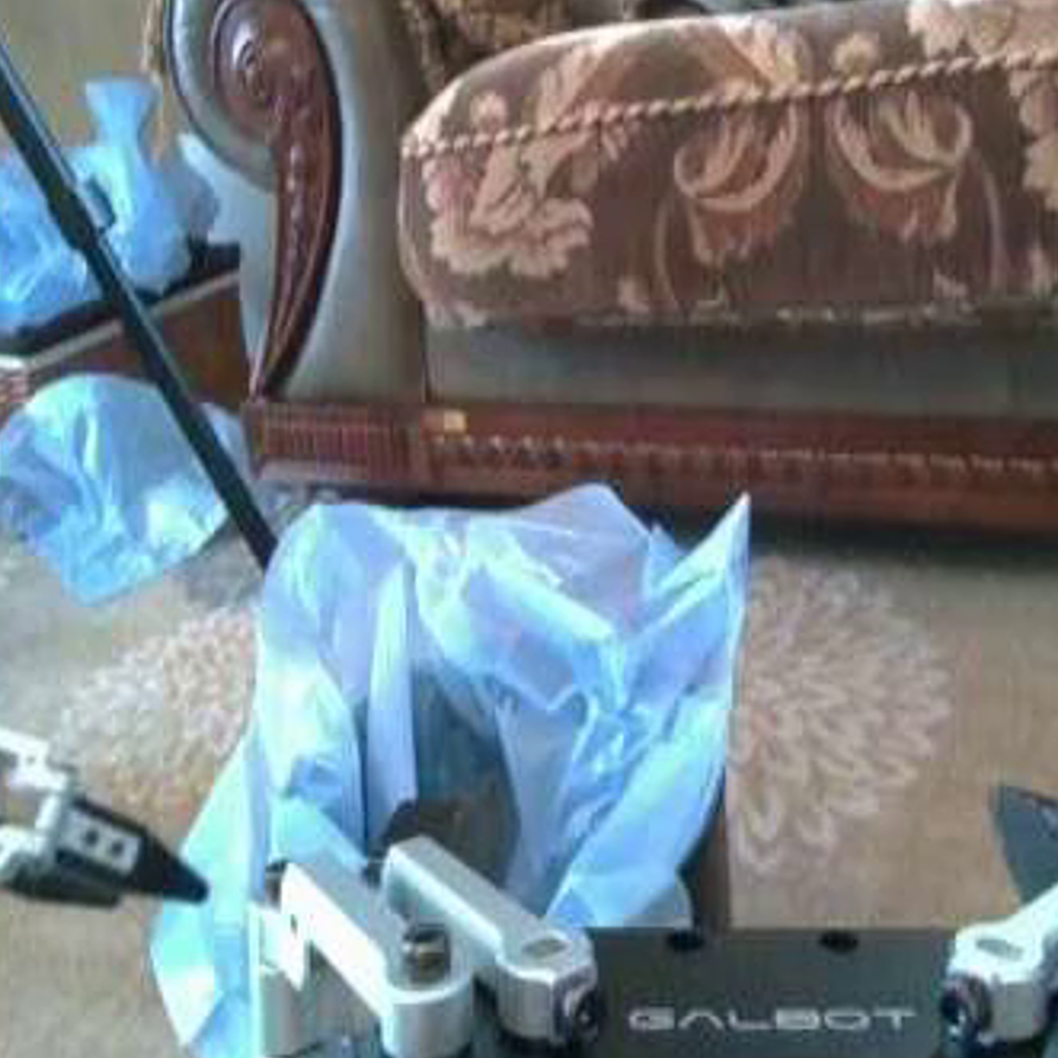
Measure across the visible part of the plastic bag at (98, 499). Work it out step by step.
True span ≈ 29.9 cm
Endpoints: (19, 409), (160, 569)
Span in pixels = √((160 − 19)² + (569 − 409)²) = 213 px
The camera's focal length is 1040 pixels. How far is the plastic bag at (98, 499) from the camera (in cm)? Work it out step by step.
Distance = focal length × true span / span in pixels = 1040 × 29.9 / 213 = 146.0 cm
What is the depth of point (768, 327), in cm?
104.6
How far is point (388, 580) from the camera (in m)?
0.59
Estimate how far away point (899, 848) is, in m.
0.85
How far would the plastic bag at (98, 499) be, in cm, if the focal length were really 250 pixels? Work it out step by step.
Distance = focal length × true span / span in pixels = 250 × 29.9 / 213 = 35.1 cm
